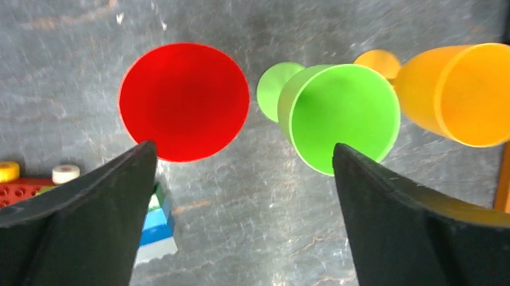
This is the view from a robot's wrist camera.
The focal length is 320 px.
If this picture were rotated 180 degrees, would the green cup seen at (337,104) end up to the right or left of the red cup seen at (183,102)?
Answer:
left
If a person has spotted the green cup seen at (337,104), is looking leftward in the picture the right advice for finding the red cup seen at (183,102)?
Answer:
yes
